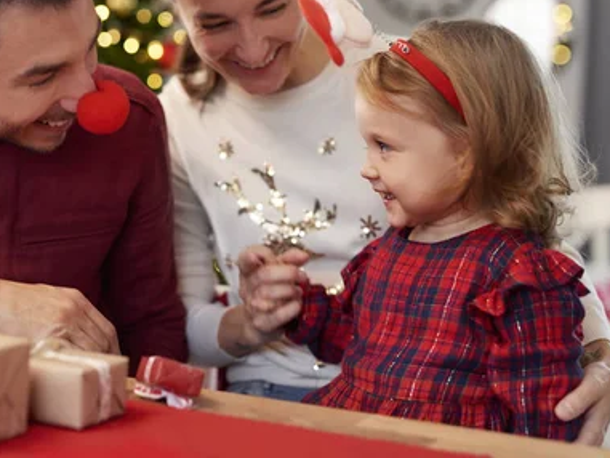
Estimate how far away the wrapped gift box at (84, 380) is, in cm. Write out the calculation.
Opposite edges: (30, 385), (127, 385)
Physical span: about 8.9 cm
Span in pixels = 127 - 30 = 97 px
Focal length: about 1180 px
Distance from the camera = focal length * physical span / span in pixels = 1180 * 8.9 / 97 = 108.3 cm
